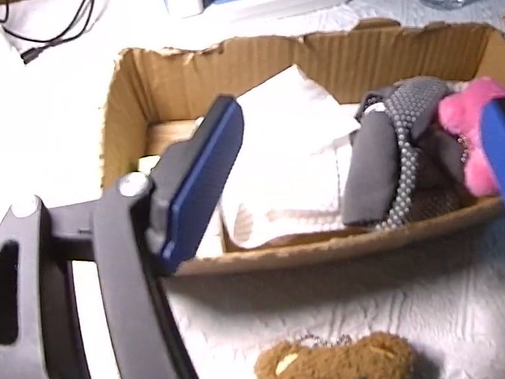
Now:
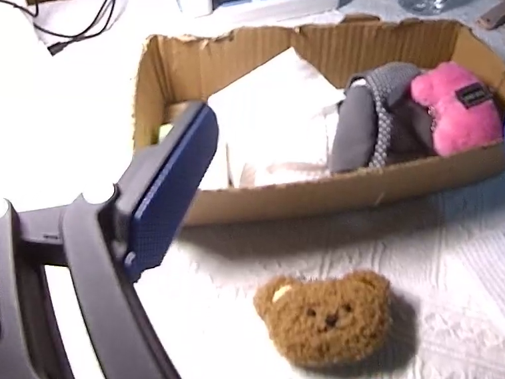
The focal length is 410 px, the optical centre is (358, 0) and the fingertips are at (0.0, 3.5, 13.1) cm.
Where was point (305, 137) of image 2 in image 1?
[312, 177]
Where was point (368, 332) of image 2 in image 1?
out of view
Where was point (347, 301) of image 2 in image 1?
[363, 374]
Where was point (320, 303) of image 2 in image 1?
[332, 378]
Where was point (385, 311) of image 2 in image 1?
out of view
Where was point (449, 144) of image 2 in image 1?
[484, 181]
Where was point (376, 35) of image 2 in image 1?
[395, 43]
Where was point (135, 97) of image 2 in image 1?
[104, 131]
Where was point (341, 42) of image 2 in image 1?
[353, 52]
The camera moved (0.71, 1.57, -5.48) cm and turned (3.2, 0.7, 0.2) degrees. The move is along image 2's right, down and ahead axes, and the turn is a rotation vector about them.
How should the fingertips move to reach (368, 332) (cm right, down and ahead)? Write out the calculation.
Match in image 1: out of view, so can't triangulate
Depth by eye ~ 15.4 cm
Right of the camera ~ 0.5 cm
Down from the camera ~ 16.5 cm
Offset = (right, down, depth) - fingertips = (0.5, 16.5, 15.4) - (0.0, 3.5, 13.1) = (0.5, 13.0, 2.3) cm
Between the fingers? no
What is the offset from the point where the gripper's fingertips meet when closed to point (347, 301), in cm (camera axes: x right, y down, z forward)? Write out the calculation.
Match in image 1: (363, 374)
Lens distortion: too large to triangulate
Depth by eye ~ 16.7 cm
Right of the camera ~ -0.5 cm
Down from the camera ~ 15.3 cm
Offset = (right, down, depth) - fingertips = (-0.5, 15.3, 16.7) - (0.0, 3.5, 13.1) = (-0.5, 11.8, 3.6) cm
Between the fingers? no
